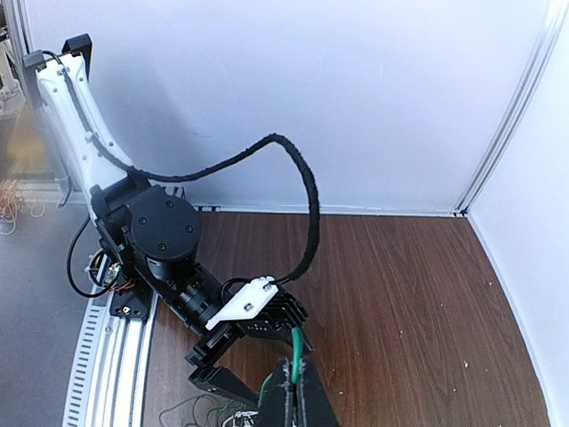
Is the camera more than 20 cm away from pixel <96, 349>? yes
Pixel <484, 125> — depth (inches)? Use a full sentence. Along the camera's viewing axis, pixel <484, 125> is 22 in out.
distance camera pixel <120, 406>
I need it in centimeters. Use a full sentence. Along the camera's viewing axis, pixel <120, 406> is 32 cm out.
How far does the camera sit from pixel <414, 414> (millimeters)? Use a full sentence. The estimated depth of pixel <414, 414> from the camera is 361 mm.
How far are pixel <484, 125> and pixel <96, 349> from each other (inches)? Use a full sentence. Going straight from pixel <484, 125> to pixel <96, 349> covers 34 in.
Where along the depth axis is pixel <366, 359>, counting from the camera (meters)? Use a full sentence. Seen from the camera, pixel <366, 359> lies at a depth of 0.43 m.
